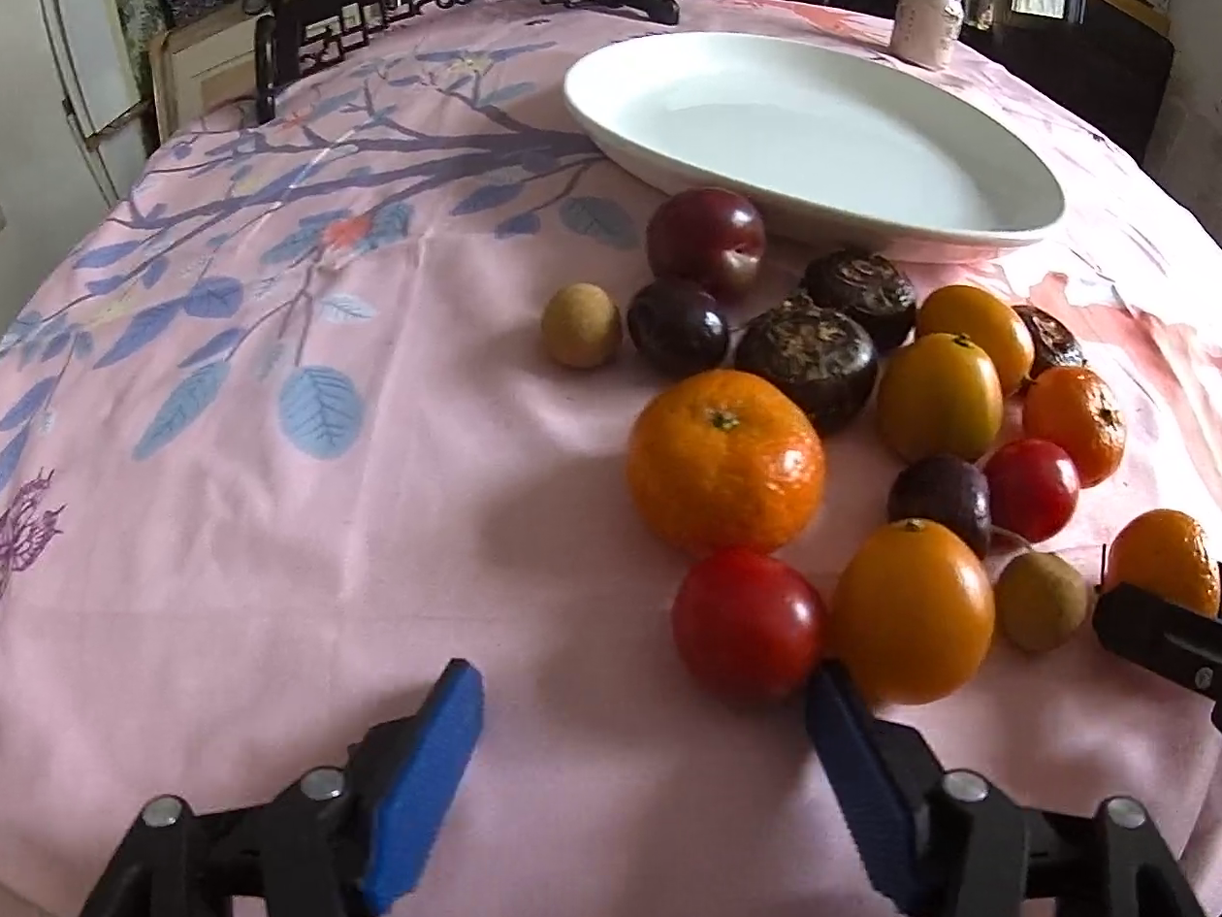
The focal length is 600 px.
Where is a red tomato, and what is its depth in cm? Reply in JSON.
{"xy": [747, 623], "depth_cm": 10.7}
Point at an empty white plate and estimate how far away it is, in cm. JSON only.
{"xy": [818, 140], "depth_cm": 25.8}
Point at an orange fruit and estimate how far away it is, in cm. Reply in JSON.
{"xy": [912, 610], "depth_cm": 10.4}
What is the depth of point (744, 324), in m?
0.18
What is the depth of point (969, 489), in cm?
12.7
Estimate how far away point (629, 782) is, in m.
0.11
